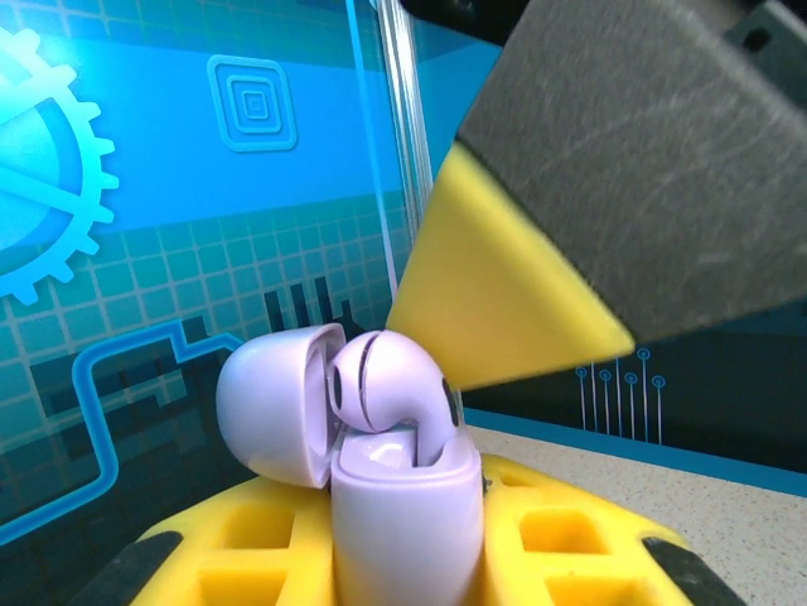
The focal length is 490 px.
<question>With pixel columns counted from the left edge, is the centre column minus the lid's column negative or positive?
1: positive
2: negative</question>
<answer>1</answer>
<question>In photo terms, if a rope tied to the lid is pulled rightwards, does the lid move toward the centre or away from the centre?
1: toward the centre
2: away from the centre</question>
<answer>1</answer>
